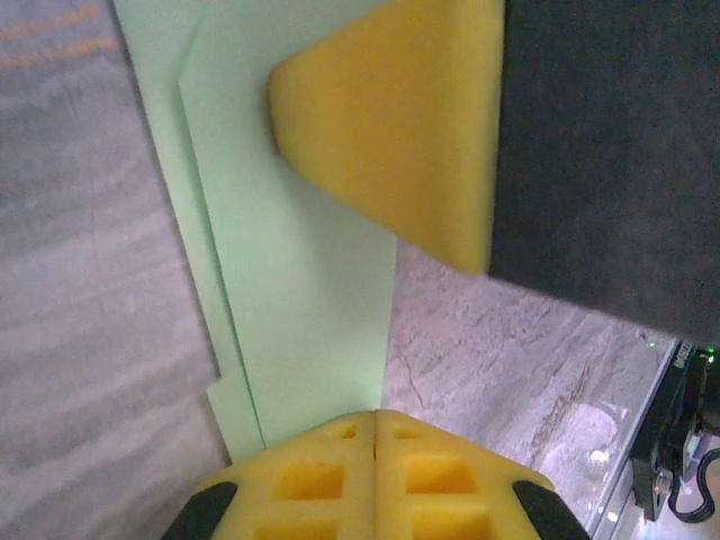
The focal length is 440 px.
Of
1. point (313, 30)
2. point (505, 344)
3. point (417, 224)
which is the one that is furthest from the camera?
point (505, 344)

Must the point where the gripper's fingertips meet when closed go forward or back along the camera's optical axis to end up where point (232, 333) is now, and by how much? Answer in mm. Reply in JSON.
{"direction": "back", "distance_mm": 20}

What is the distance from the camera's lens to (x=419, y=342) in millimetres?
107

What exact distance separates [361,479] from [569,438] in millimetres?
154

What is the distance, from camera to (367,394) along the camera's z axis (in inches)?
3.81

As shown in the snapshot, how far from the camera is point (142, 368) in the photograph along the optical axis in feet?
0.21

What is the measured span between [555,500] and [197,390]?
55 millimetres

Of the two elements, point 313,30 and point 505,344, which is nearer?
point 313,30

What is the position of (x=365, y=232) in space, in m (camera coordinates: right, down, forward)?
(0.000, -0.008, 0.091)

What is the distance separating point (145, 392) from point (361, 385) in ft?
0.15

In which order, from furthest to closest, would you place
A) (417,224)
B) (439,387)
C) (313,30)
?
(439,387) > (313,30) > (417,224)

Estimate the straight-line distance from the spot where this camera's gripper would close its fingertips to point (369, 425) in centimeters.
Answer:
1.2

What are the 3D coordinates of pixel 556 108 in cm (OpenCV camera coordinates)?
(1.9, -1.6, 4.4)

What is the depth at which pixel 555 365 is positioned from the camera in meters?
0.16

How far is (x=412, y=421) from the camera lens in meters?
0.08

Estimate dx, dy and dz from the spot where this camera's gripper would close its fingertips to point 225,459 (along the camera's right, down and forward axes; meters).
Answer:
(-0.025, -0.003, -0.018)

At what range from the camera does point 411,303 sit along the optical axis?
103mm

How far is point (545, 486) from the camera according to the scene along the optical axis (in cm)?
6.2

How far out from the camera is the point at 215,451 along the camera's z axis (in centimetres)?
7.3

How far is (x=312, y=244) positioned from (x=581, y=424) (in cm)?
16.7

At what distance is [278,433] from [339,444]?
1.4 centimetres

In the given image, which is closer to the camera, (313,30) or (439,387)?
(313,30)

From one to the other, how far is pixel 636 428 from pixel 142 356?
0.28 metres

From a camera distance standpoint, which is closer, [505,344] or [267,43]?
[267,43]

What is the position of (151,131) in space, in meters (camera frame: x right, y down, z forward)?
(-0.030, -0.019, 0.061)

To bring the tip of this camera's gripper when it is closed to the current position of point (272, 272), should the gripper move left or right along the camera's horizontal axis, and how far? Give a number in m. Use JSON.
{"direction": "left", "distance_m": 0.017}

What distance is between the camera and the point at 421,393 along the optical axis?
0.361 ft
